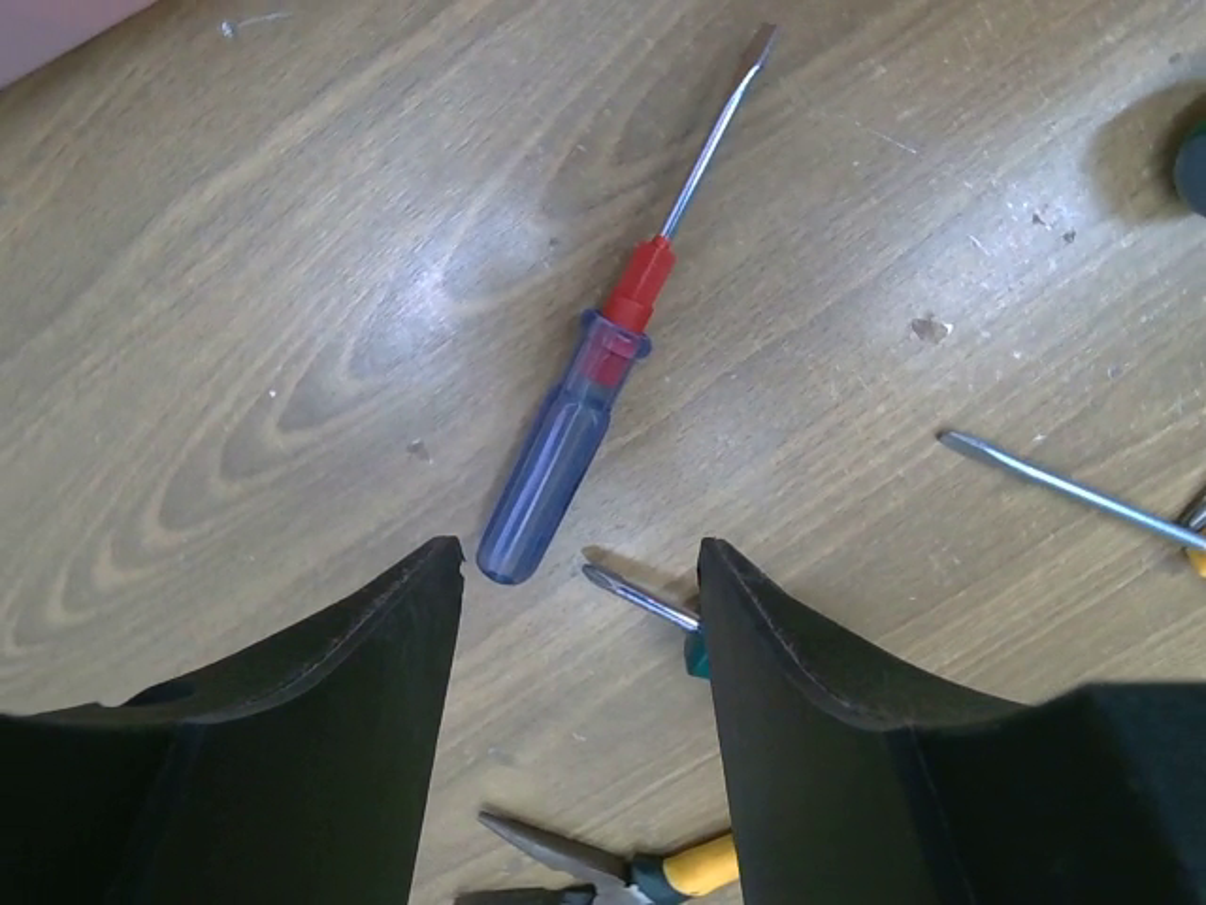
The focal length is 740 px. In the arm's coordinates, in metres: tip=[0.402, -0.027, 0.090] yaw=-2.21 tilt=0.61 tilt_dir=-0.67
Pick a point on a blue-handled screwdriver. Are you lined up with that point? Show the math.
Blue-handled screwdriver: pixel (562, 442)
Going straight down, the gripper lands at: (580, 476)
Gap right in the image: about -0.005 m
Gap up in the image: about 0.011 m
Image right, in the arm's axes = (cos(yaw), sin(yaw)) = (cos(-2.21), sin(-2.21)) = (-0.597, -0.803)
Image up, in the arm's axes = (-sin(yaw), cos(yaw)) = (0.803, -0.597)
Move = gap right * image right + gap up * image up = -0.005 * (-0.597, -0.803) + 0.011 * (0.803, -0.597) = (0.012, -0.003) m
Target = tip + move = (0.402, -0.027) + (0.012, -0.003) = (0.414, -0.030) m
Distance to move = sqrt(0.012^2 + (-0.003)^2) = 0.012 m
Lined up (within 0.02 m)? 0.012 < 0.02, so yes
